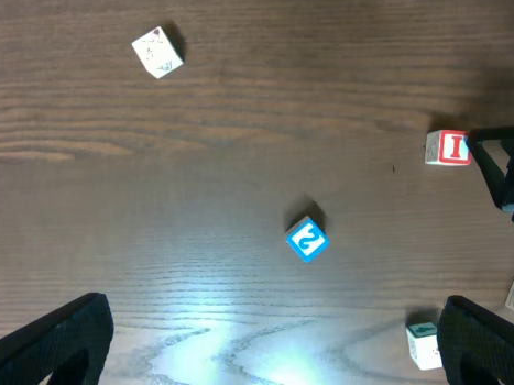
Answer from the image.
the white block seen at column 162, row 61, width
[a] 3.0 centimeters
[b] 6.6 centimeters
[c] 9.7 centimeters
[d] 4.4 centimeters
a
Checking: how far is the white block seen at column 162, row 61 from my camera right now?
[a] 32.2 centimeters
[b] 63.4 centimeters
a
